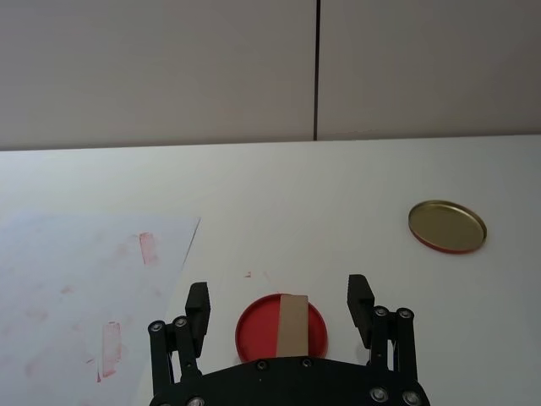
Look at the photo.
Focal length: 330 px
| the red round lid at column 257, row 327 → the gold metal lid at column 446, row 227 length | 8.0 inches |
